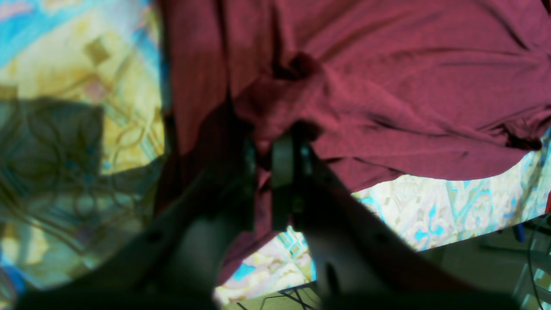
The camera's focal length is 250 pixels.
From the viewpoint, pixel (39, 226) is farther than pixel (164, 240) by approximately 3.9 cm.
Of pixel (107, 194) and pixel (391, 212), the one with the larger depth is pixel (391, 212).
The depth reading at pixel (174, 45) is 10.8 cm.
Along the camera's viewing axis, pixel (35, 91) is 9.3 cm out.
